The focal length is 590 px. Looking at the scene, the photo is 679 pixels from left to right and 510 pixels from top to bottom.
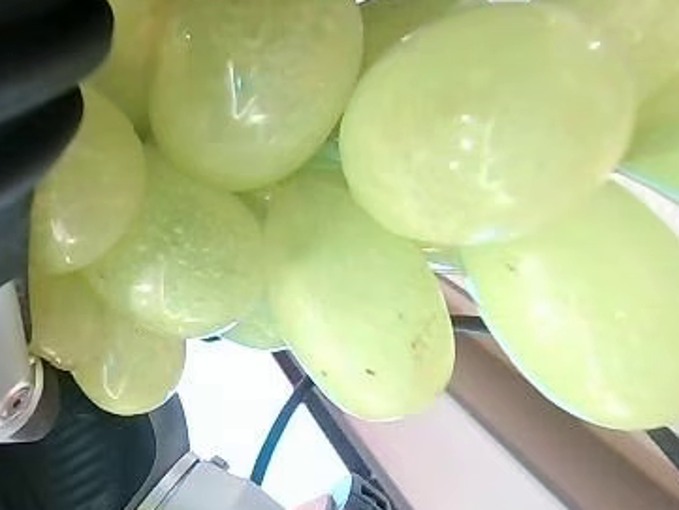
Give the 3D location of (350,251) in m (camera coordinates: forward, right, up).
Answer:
(0.080, 0.001, 0.000)

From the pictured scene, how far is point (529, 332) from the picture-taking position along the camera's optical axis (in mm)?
78

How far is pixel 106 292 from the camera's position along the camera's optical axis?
8.3cm

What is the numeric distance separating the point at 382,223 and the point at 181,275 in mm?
28

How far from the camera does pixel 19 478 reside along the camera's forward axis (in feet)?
0.416

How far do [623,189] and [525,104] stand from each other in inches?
0.92

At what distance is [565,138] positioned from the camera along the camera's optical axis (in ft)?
0.213

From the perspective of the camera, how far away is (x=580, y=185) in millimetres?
68

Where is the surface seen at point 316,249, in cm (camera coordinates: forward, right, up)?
(8.1, -0.3, 0.1)

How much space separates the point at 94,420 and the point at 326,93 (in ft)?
0.340

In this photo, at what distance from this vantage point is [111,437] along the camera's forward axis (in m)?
0.135

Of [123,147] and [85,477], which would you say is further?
[85,477]

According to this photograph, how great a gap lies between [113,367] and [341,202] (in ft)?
0.152

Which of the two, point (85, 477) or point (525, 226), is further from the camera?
point (85, 477)

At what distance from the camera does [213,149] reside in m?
0.074

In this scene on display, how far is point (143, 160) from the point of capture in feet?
0.258

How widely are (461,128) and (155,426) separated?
4.48 inches

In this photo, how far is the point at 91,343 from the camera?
88 mm

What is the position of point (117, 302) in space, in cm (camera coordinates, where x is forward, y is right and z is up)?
(8.3, -3.3, -0.7)

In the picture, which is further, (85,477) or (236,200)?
(85,477)

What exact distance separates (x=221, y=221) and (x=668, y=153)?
5.6 centimetres
